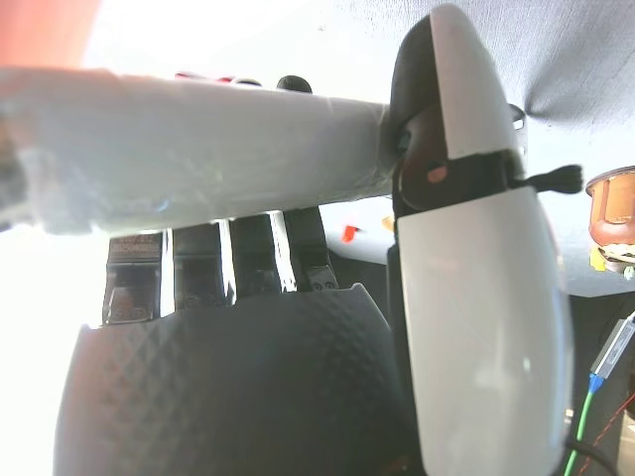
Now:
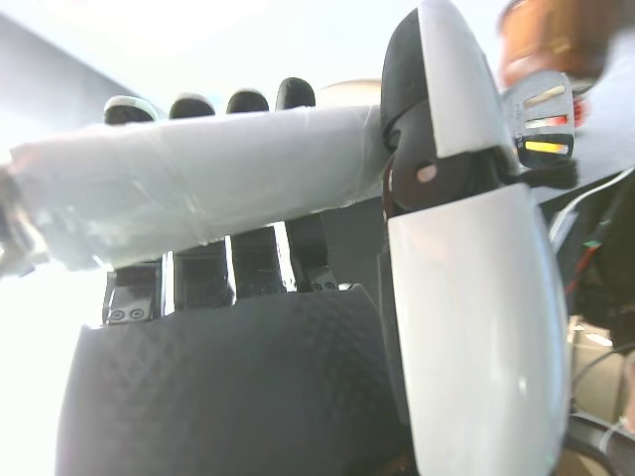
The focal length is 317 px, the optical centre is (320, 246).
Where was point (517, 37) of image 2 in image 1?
[613, 211]
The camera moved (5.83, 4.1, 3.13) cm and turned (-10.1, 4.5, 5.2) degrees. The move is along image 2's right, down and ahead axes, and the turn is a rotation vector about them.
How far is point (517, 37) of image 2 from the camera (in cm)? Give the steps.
Same point in image 1: (613, 211)
Lens distortion: too large to triangulate
Depth ≈ 16.3 cm
